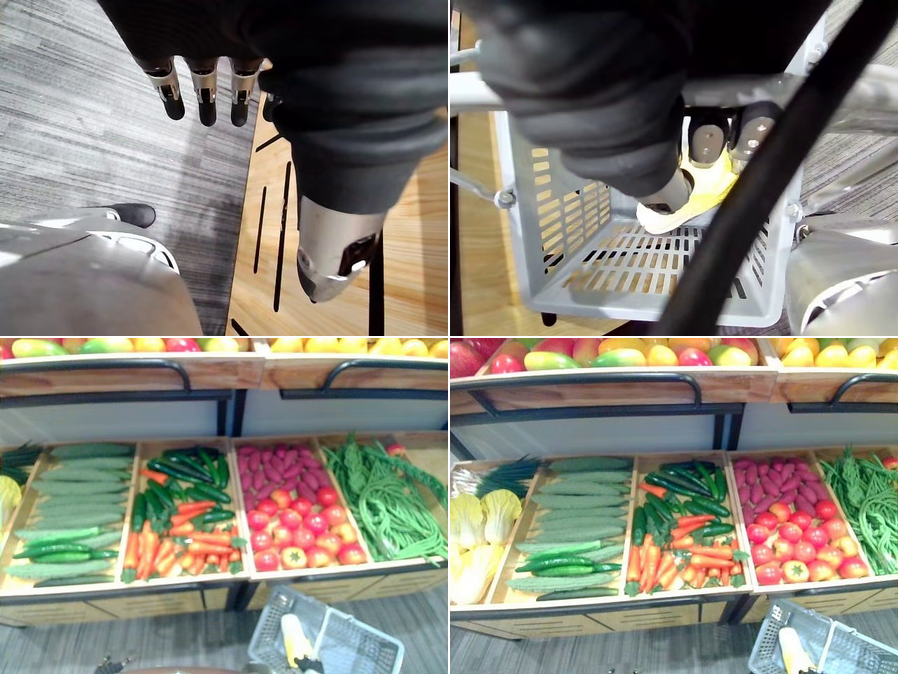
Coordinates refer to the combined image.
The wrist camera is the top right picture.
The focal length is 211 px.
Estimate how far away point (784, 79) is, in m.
0.080
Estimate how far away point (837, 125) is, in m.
0.090
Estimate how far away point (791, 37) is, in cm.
6.6
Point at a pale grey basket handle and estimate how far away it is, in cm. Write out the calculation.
Location: (465, 89)
Edge pixels: (472, 72), (476, 110)
Apparent size = sqrt((476 - 472)^2 + (110 - 72)^2) = 38 px
Real size ≈ 1.6 cm
Depth = focal length * real size / apparent size = 211 * 1.6 / 38 = 8.9 cm
